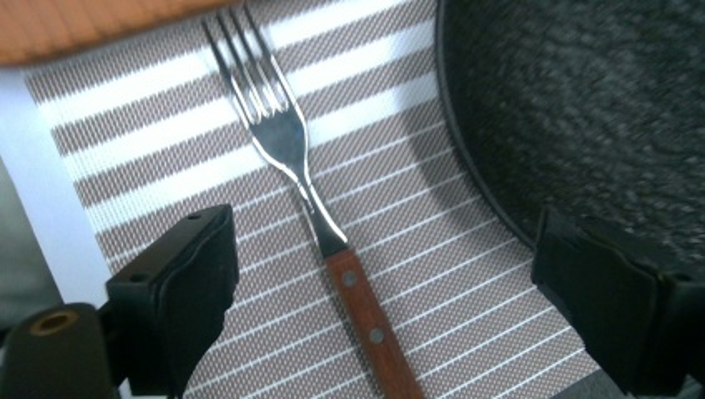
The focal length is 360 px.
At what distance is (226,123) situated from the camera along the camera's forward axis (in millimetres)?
154

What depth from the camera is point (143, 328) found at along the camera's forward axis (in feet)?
0.20

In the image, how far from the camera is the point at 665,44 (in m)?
0.17

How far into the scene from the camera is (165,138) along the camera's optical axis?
15.1 cm

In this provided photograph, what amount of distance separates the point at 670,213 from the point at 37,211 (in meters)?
0.28

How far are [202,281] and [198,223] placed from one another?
0.56 inches

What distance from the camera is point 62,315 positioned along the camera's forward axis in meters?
0.06

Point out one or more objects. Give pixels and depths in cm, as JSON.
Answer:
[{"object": "fork", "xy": [320, 216], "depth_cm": 15.8}]

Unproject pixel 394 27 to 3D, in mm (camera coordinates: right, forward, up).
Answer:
(20, 164, 78)

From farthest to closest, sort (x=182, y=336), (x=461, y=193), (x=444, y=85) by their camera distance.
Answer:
(x=461, y=193)
(x=444, y=85)
(x=182, y=336)

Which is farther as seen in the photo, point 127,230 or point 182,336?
point 127,230

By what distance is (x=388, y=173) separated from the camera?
0.535 feet

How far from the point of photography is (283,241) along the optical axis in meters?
0.16

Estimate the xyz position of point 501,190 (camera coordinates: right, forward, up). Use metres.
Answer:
(0.062, 0.149, 0.004)

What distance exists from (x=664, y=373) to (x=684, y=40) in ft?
0.60

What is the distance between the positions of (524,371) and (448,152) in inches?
4.30

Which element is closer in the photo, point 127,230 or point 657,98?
point 127,230

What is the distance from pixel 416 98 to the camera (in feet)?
0.54
